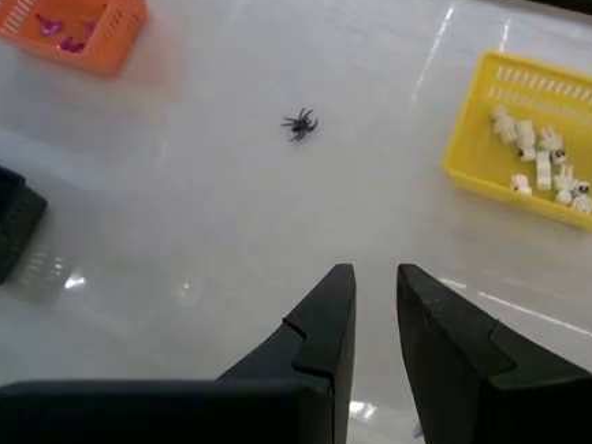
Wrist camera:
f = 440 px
> how far away is the spot at <449, 279> from the camera in this shot
(Unit: centimetres) Return JSON.
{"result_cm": 36.1}
> Looking at this photo, what's the depth of the spot at <71, 327>, in centimetres? Return JSON.
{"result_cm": 41.9}
> Quick one: depth of the spot at <399, 103>, in centimetres? Return JSON.
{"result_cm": 40.7}
> What's the distance to the spot at <48, 4> from the camera position, in centimetres? Return JSON.
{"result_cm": 51.3}
> Kindly provide the distance between the spot at <399, 103> and the spot at <71, 327>. (Unit: centimetres) Return JSON.
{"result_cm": 36.0}
> Please compare the spot at <242, 312> and the spot at <193, 58> and say which is nearer to the camera. Return JSON.
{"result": "spot at <242, 312>"}
